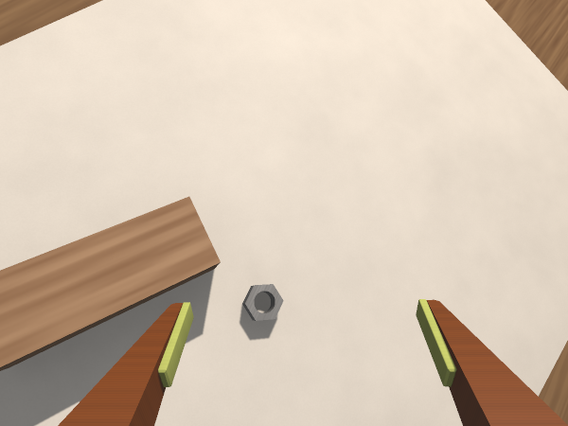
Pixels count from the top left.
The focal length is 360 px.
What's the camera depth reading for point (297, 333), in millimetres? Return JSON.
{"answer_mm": 211}

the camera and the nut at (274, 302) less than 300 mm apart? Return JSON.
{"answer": true}

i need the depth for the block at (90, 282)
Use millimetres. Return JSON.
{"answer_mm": 158}

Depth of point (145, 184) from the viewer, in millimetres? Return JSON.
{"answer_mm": 209}

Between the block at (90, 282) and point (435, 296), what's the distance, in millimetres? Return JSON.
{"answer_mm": 209}

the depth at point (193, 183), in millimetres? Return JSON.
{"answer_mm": 217}

